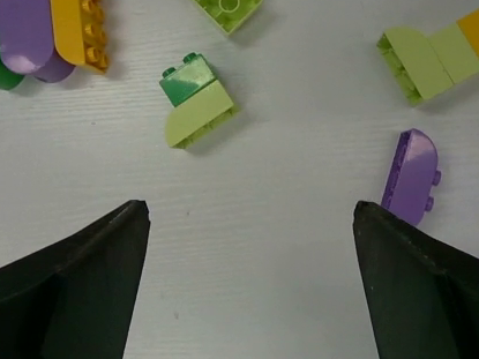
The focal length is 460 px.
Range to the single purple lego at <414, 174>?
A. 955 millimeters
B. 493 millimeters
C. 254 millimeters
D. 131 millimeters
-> C. 254 millimeters
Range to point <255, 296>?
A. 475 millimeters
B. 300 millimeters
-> B. 300 millimeters
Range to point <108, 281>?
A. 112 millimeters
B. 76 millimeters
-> A. 112 millimeters
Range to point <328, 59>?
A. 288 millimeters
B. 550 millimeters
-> A. 288 millimeters
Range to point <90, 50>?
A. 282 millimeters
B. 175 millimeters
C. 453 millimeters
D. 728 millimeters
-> A. 282 millimeters
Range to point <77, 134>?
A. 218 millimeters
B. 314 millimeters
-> B. 314 millimeters
